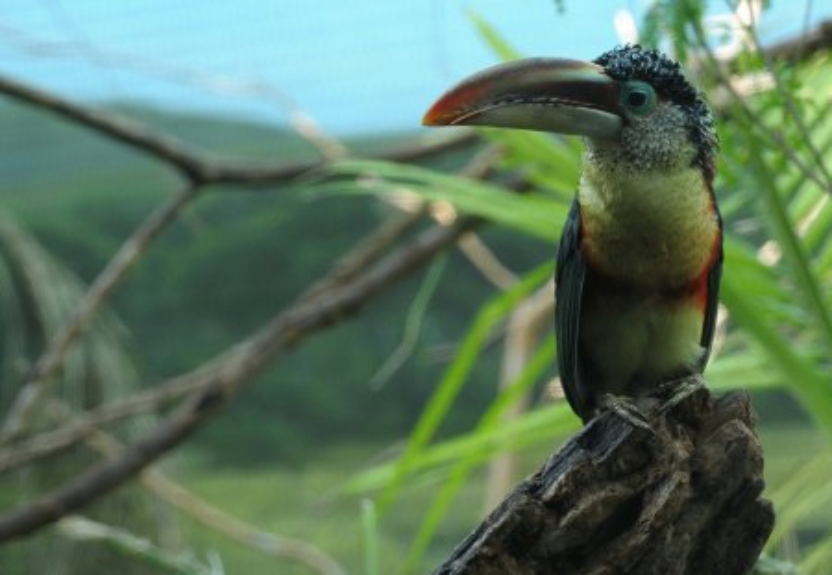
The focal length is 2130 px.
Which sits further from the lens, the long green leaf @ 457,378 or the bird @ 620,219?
the long green leaf
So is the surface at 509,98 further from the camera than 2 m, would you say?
no
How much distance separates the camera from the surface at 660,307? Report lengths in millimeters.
1136 mm
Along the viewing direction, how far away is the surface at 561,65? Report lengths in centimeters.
102.5 cm
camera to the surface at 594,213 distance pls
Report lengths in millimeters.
1106 mm
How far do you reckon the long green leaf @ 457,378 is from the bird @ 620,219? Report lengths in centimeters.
33.5 cm
